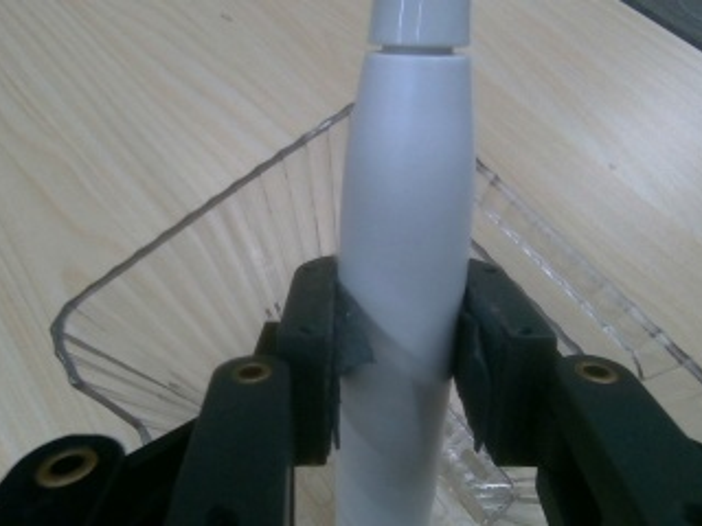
Looking at this photo, what's the depth of pixel column 248, row 117? Use a full sentence. The image puts pixel column 248, row 117 at a depth of 244 mm.
Looking at this photo, what's the depth of pixel column 93, row 71? Use a full sentence. The image puts pixel column 93, row 71 at a depth of 255 mm.
Looking at this photo, what's the depth of pixel column 615, row 358? Use a full sentence. The image puts pixel column 615, row 358 at a depth of 202 mm.
